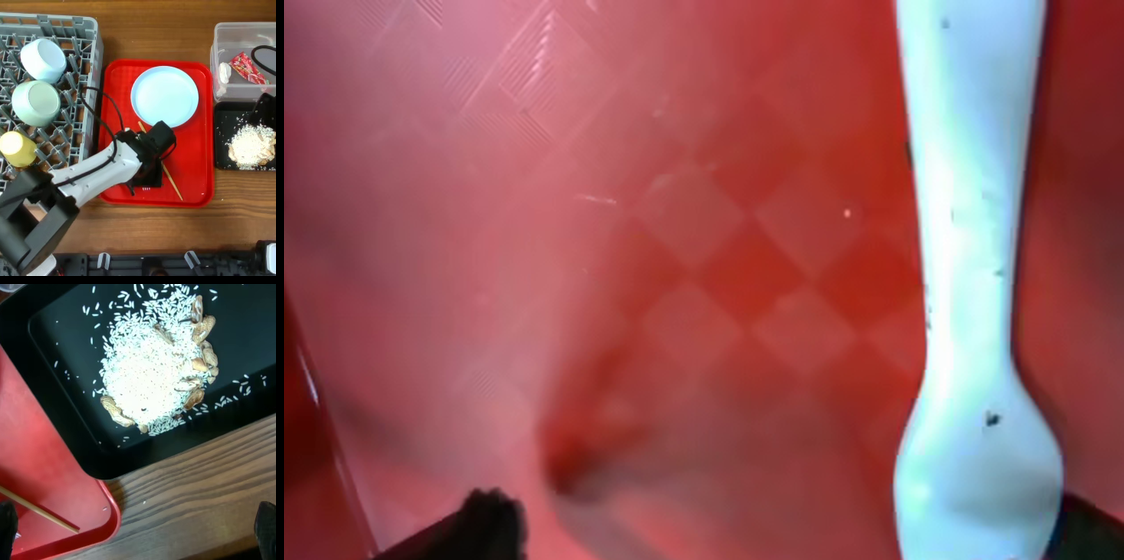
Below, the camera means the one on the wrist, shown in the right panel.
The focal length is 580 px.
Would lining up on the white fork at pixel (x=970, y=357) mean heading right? yep
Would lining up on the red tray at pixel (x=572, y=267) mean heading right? nope
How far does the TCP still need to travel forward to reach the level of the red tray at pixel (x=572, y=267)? 11 millimeters
